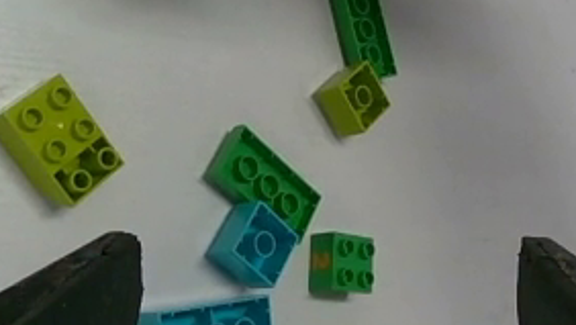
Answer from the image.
Which way would a fan aimed from the green brick at column 50, row 133 at the yellow-green brick at column 354, row 99 push the air, right or left as seen by the camera? Right.
In this photo, which edge of the green brick at column 50, row 133 faces toward the yellow-green brick at column 354, row 99: left or right? Right.
